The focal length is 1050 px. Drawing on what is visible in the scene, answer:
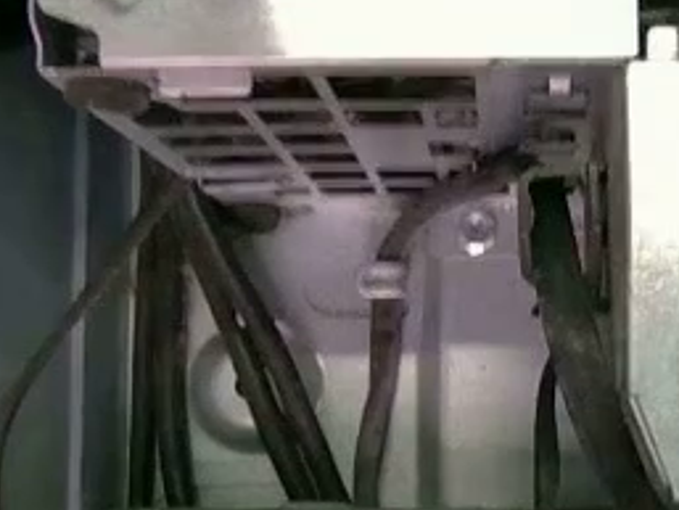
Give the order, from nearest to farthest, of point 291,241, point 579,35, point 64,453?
point 579,35
point 64,453
point 291,241

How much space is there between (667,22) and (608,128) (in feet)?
0.05

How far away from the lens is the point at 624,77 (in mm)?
127

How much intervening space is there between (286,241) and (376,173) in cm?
4.0

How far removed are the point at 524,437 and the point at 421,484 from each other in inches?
0.93

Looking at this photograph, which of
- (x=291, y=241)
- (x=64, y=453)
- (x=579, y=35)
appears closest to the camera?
(x=579, y=35)

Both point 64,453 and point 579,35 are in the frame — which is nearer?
point 579,35

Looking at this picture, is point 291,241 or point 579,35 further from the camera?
point 291,241

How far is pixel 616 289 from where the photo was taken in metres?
0.13

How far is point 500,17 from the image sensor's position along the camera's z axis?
0.13 m

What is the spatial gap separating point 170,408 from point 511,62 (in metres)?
0.12

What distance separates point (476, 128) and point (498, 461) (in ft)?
0.27

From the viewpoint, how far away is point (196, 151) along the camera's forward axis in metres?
0.18

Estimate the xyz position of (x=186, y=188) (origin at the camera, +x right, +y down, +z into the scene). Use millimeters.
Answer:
(-29, -13, 213)

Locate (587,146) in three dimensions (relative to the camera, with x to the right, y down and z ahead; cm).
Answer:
(3.5, -1.5, 14.7)

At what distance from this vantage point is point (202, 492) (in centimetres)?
22.4

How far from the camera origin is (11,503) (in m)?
0.18

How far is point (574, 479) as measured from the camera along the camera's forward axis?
206 mm

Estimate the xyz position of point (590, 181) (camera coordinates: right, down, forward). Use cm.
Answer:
(3.5, -1.0, 14.5)

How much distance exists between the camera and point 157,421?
225mm

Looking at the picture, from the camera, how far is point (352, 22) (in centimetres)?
13.3

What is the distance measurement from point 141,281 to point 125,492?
4.4 centimetres
